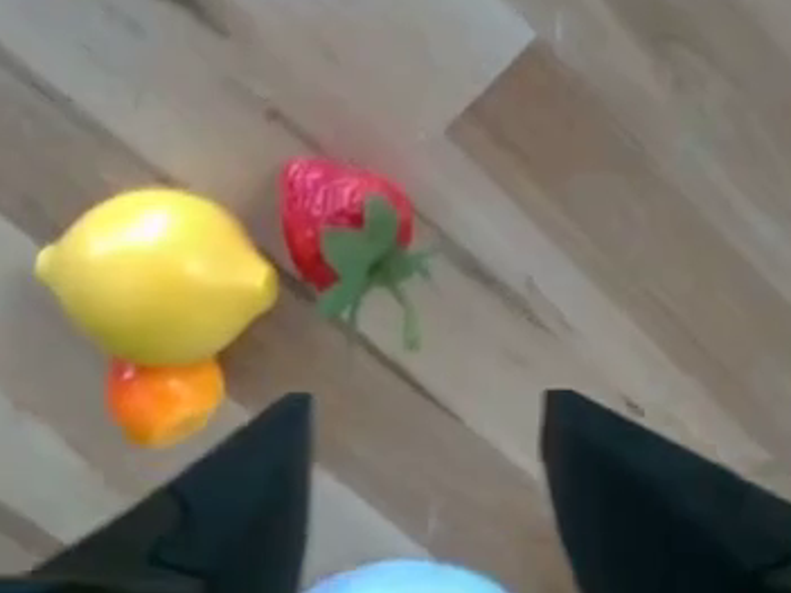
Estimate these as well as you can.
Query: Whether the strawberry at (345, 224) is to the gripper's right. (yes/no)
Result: No.
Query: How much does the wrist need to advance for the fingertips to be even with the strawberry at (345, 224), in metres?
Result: Approximately 0.064 metres.
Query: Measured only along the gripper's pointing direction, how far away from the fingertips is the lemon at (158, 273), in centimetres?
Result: Approximately 6.2 centimetres.
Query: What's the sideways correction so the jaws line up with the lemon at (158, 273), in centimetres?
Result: Left by 6.0 centimetres.
